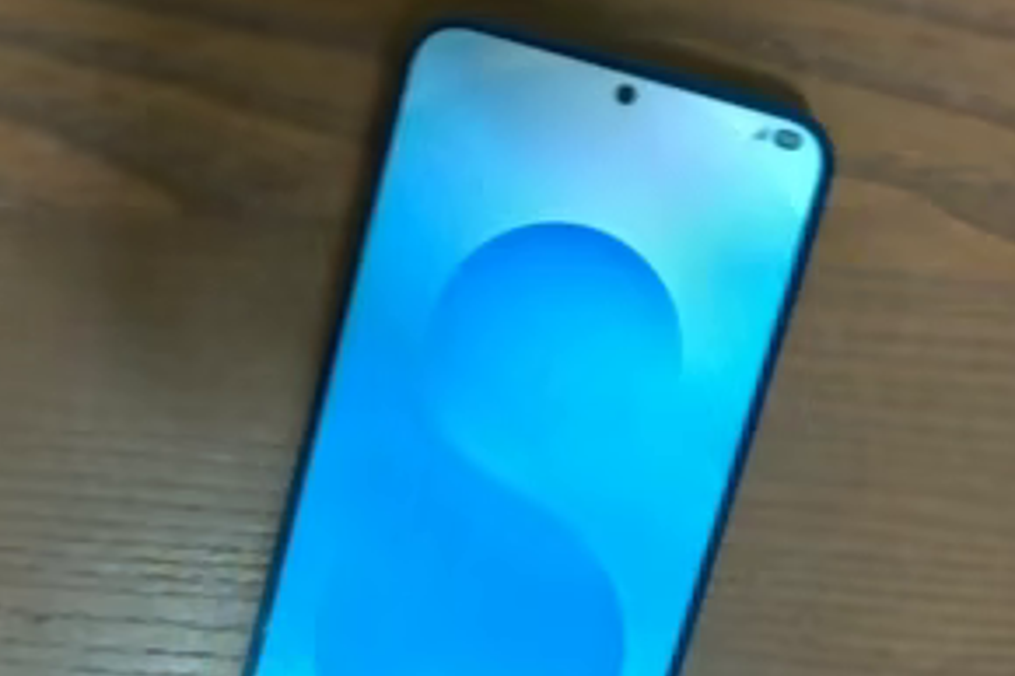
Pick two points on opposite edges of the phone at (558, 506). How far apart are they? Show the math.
Real size ≈ 7.2 cm
Edges: (309, 440), (711, 547)
Size in pixels = √((711 − 309)² + (547 − 440)²) = 416 px
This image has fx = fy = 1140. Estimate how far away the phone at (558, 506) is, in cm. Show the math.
Distance from the camera = focal length × real size ÷ size in pixels = 1140 × 7.2 ÷ 416 = 19.7 cm
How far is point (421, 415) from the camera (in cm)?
19.3
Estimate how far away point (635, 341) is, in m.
0.19
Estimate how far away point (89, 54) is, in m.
0.19
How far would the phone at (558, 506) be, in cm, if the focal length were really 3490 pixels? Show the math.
Distance from the camera = focal length × real size ÷ size in pixels = 3490 × 7.2 ÷ 416 = 60.4 cm
